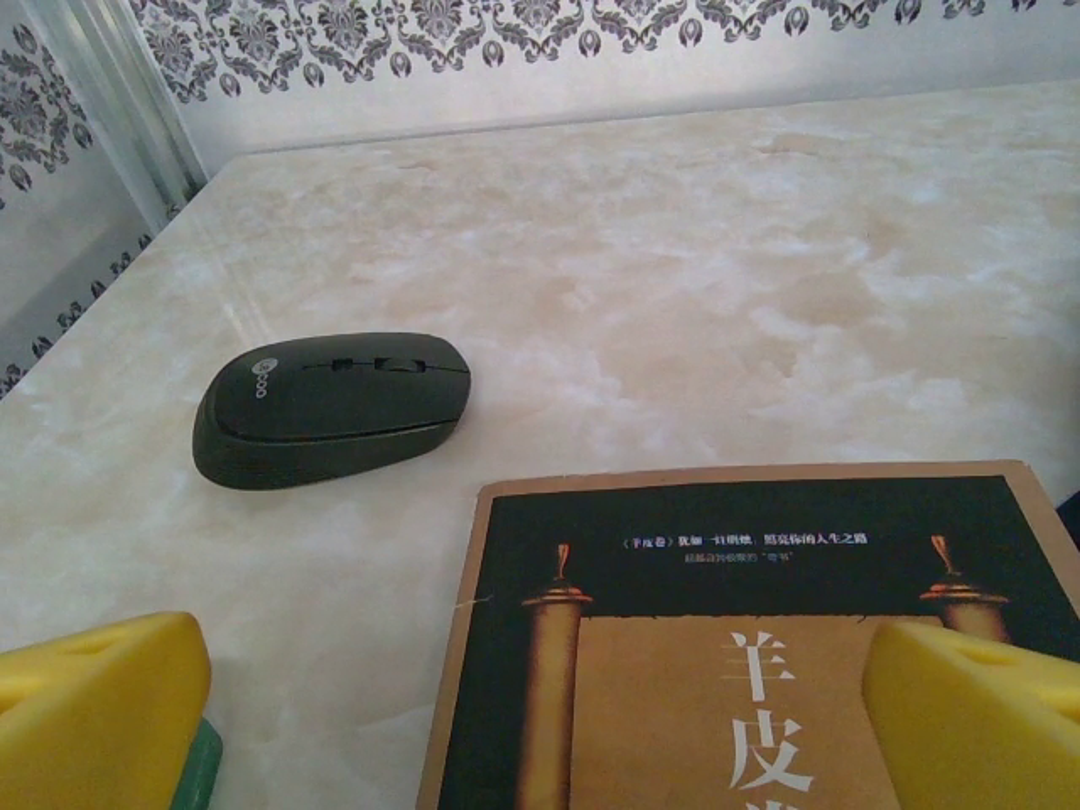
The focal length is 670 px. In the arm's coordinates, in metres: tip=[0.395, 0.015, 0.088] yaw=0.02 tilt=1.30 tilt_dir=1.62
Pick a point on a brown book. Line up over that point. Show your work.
Brown book: at (743, 640)
Spot straight below the gripper: (562, 797)
Offset right in the image ≈ 0.042 m
Offset up in the image ≈ 0.030 m
Image right, in the arm's axes = (cos(yaw), sin(yaw)) = (cos(0.02), sin(0.02)) = (1.000, 0.020)
Image up, in the arm's axes = (-sin(yaw), cos(yaw)) = (-0.020, 1.000)
Move = offset right * image right + offset up * image up = 0.042 * (1.000, 0.020) + 0.030 * (-0.020, 1.000) = (0.041, 0.031) m
New position = tip + move = (0.395, 0.015) + (0.041, 0.031) = (0.436, 0.046) m
Length of the move = sqrt(0.041^2 + 0.031^2) = 0.051 m
Lined up to begin with (within 0.02 m)? 0.051 >= 0.02, so no
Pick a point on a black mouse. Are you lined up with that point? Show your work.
Black mouse: at (329, 405)
Spot straight below the gripper: (562, 797)
Offset right in the image ≈ -0.073 m
Offset up in the image ≈ 0.116 m
Image right, in the arm's axes = (cos(yaw), sin(yaw)) = (cos(0.02), sin(0.02)) = (1.000, 0.020)
Image up, in the arm's axes = (-sin(yaw), cos(yaw)) = (-0.020, 1.000)
Move = offset right * image right + offset up * image up = -0.073 * (1.000, 0.020) + 0.116 * (-0.020, 1.000) = (-0.075, 0.115) m
New position = tip + move = (0.395, 0.015) + (-0.075, 0.115) = (0.320, 0.130) m
Length of the move = sqrt((-0.075)^2 + 0.115^2) = 0.137 m
Lined up (within 0.02 m)? 0.137 >= 0.02, so no
